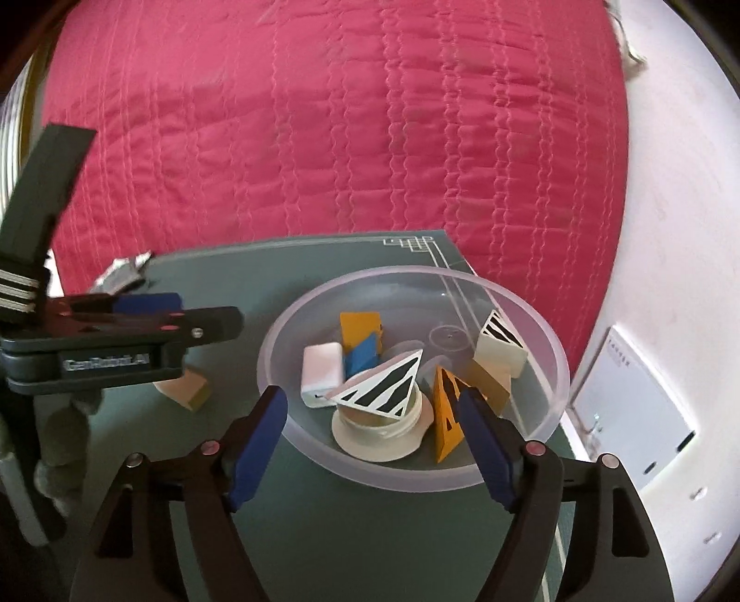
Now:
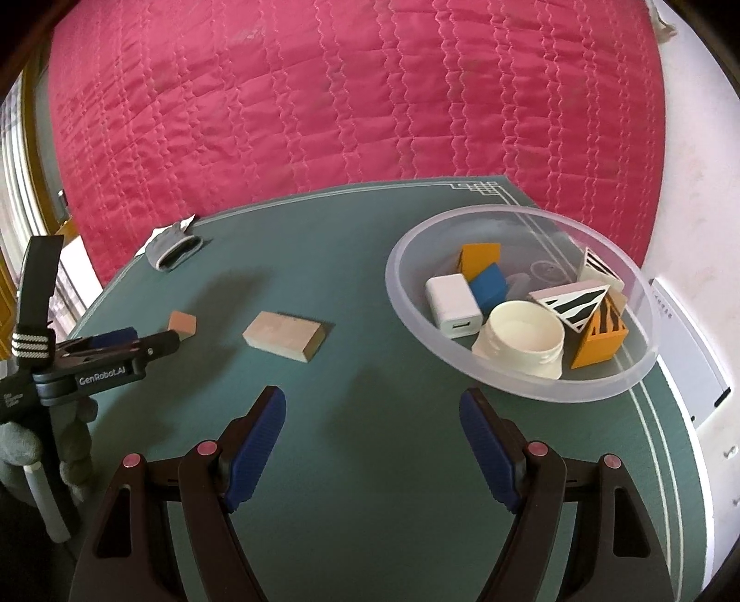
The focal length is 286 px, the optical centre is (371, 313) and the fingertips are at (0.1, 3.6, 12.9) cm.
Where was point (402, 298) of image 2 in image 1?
[265, 366]
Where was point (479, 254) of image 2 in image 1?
[356, 323]
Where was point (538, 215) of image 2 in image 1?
[450, 275]
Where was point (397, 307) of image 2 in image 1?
[260, 374]
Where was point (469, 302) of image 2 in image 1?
[332, 373]
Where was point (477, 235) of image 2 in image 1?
[376, 299]
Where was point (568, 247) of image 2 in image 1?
[481, 310]
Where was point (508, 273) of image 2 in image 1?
[398, 340]
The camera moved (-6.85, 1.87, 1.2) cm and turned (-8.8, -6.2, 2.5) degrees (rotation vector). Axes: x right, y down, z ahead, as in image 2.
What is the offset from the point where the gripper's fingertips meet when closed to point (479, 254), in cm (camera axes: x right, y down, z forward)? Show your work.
Match in image 1: (356, 323)
Lens distortion: too large to triangulate
Estimated depth ≈ 20.2 cm
Right of the camera ≈ 8.2 cm
Down from the camera ≈ -4.5 cm
From the fingertips = (right, down, depth) − fingertips = (8.2, -4.5, 20.2) − (0.1, 3.6, 12.9) = (8.1, -8.1, 7.3) cm
Is that point where the fingertips would close? no
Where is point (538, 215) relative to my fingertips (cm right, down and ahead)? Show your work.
Match in image 1: (450, 275)
Lens distortion: too large to triangulate
Estimated depth ≈ 24.5 cm
Right of the camera ≈ 17.3 cm
Down from the camera ≈ -10.2 cm
From the fingertips = (right, down, depth) − fingertips = (17.3, -10.2, 24.5) − (0.1, 3.6, 12.9) = (17.2, -13.8, 11.6) cm
Is that point where the fingertips would close? no
